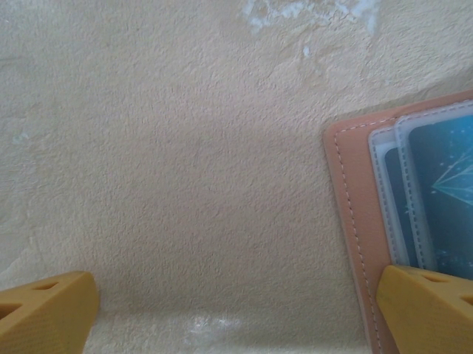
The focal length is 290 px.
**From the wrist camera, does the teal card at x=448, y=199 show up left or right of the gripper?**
right

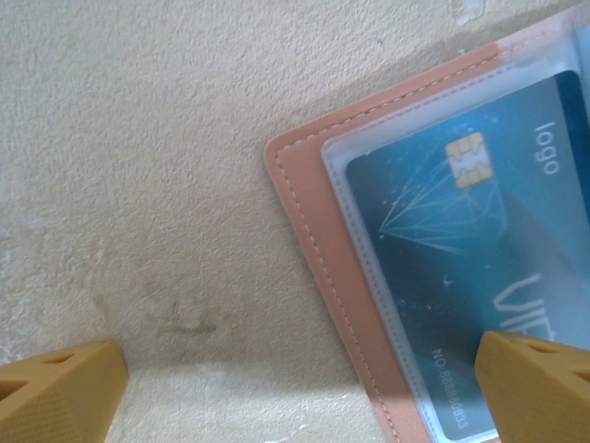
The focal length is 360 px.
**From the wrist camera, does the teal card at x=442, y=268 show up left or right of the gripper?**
right

